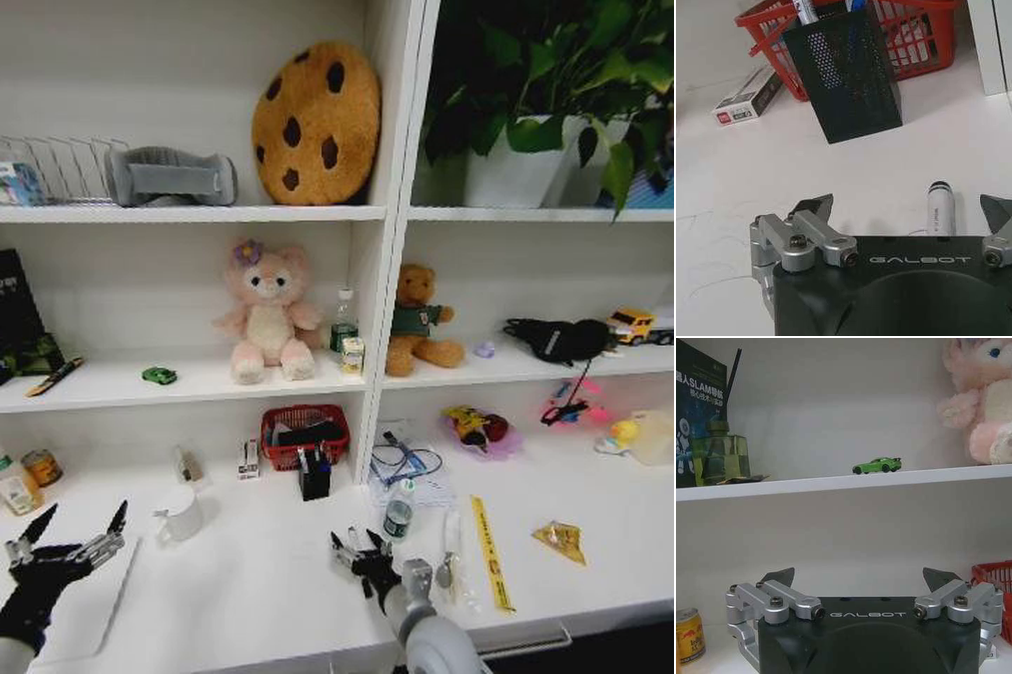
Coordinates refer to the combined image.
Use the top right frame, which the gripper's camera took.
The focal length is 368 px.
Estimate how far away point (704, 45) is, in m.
0.61
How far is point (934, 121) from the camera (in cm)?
32.3
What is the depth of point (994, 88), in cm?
32.7
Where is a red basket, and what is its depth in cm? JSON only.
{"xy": [903, 5], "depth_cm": 36.1}
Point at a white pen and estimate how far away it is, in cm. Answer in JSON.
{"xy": [938, 206], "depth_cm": 21.3}
